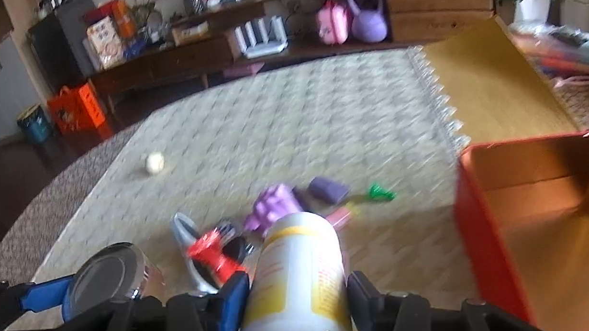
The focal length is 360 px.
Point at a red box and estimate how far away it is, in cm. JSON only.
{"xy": [576, 241], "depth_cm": 24.1}
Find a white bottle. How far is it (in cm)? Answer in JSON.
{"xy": [297, 327], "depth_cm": 9.5}
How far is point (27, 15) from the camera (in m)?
2.01
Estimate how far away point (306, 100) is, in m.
0.53
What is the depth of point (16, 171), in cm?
209.5
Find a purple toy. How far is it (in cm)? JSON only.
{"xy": [276, 202], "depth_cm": 30.2}
